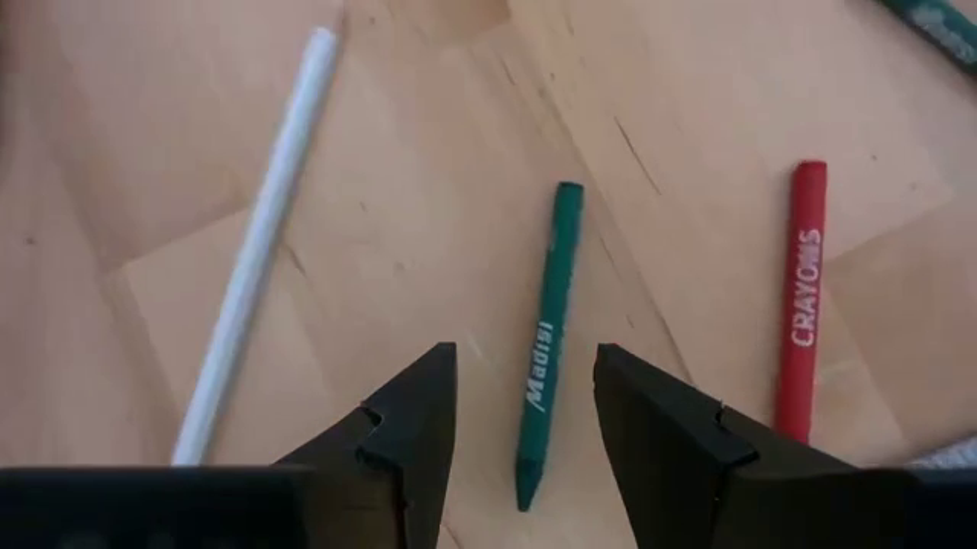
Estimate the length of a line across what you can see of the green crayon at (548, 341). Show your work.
Real size ≈ 9.0 cm
Opposite edges: (523, 511), (572, 181)
Size in the image = √((572 - 523)² + (511 - 181)²) = 334 px
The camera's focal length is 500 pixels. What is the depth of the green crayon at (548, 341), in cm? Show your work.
Distance from the camera = focal length × real size / size in the image = 500 × 9.0 / 334 = 13.5 cm
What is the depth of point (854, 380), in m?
0.137
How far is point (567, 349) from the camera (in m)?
0.138
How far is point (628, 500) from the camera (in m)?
0.088
